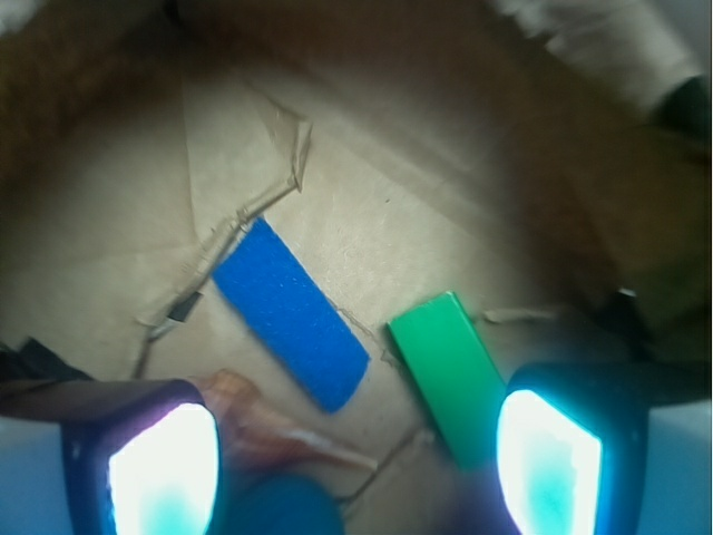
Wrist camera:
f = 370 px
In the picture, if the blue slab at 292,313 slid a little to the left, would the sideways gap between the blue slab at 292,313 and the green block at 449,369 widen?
Yes.

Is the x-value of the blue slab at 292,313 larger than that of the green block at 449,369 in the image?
No.

